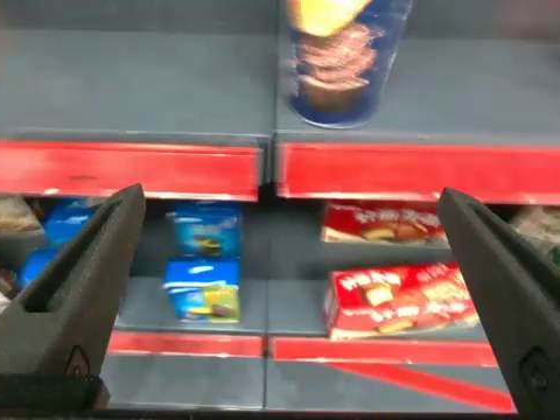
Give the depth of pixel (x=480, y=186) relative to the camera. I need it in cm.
Approximately 27.7 centimeters.
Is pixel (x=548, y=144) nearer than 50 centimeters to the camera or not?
Yes
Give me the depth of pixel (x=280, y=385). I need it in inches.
Somewhere near 27.6 inches.
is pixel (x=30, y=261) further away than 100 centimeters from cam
No
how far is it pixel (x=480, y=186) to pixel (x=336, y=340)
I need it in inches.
It comes to 14.9 inches.
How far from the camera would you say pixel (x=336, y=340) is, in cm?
About 58.4 centimeters.
